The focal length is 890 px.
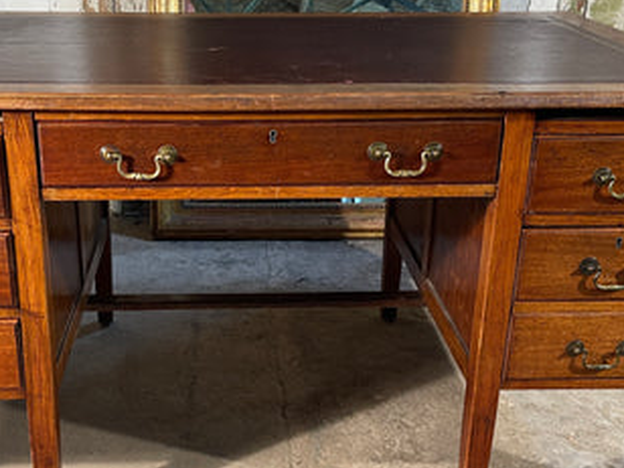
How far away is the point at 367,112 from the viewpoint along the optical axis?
1.68m

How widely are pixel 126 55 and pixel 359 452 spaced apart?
3.73ft

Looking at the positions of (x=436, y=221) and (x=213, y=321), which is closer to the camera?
(x=436, y=221)

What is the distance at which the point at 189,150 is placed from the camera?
1.66 meters

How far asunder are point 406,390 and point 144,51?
48.1 inches

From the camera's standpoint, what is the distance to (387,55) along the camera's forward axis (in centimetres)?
208

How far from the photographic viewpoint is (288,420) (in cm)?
239

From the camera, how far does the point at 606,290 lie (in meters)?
1.85

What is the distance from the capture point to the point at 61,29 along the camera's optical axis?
2.36 metres

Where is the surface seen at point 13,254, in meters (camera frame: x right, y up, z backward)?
(-0.58, -0.04, -1.68)

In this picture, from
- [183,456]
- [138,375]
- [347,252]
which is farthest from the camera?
[347,252]

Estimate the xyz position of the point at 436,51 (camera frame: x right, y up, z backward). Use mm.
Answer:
(290, 428, -2136)

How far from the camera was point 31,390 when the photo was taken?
5.82 ft

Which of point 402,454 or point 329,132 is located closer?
point 329,132

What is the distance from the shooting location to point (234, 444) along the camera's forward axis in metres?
2.27

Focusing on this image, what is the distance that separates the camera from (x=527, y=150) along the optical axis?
5.71 feet

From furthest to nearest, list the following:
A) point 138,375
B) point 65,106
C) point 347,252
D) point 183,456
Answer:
point 347,252 > point 138,375 > point 183,456 > point 65,106

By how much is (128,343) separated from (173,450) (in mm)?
652

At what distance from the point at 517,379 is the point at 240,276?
64.7 inches

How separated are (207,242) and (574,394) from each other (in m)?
1.72

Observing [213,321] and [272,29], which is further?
[213,321]

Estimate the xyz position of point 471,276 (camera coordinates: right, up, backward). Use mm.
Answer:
(346, -94, -1968)

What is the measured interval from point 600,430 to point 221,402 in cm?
103
